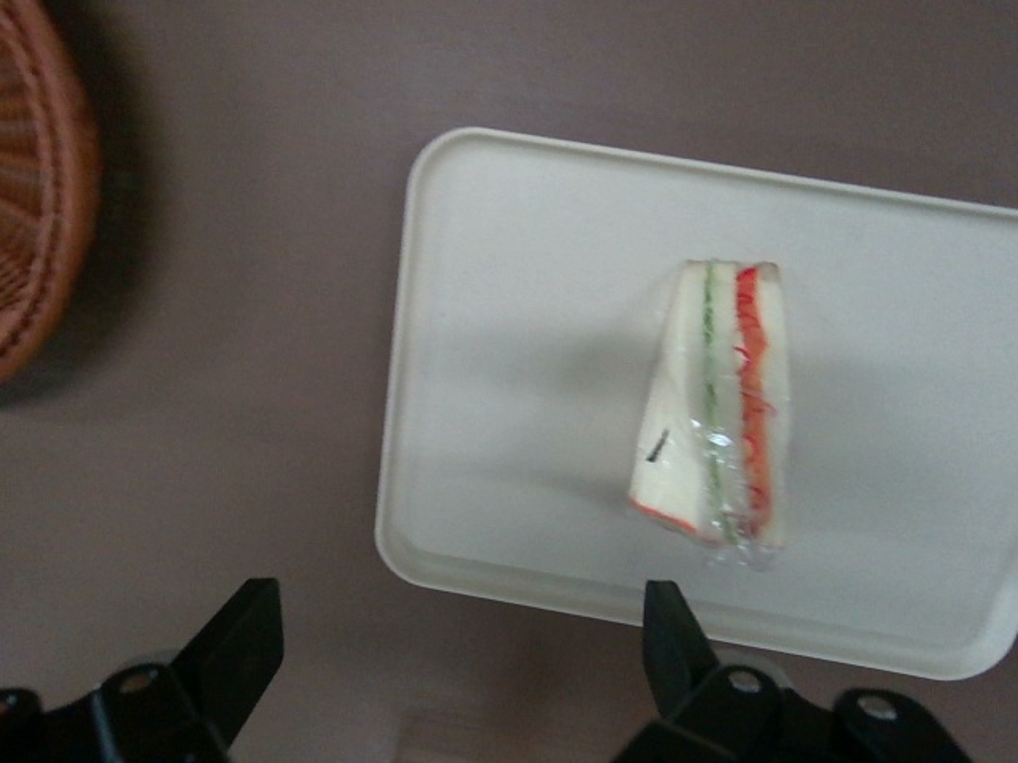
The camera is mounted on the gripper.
relative to the sandwich, is the tray near [509, 382] left or right in the picture? -> left
I need to know whether the sandwich is too wide for fingers that open to 12 cm. Is it? (yes/no) -> no
